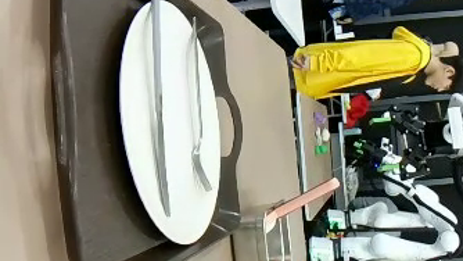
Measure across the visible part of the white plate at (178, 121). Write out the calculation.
Physical span: about 25.0 cm
Opposite edges: (163, 1), (175, 241)
Span in the image = sqrt((175 - 163)^2 + (241 - 1)^2) = 240 px
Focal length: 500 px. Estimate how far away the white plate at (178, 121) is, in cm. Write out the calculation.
Depth = focal length * physical span / span in the image = 500 * 25.0 / 240 = 52.1 cm
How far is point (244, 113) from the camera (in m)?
0.878
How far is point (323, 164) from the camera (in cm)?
286.5
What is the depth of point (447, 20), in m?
4.696
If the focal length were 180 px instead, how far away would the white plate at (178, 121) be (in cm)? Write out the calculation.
Depth = focal length * physical span / span in the image = 180 * 25.0 / 240 = 18.8 cm
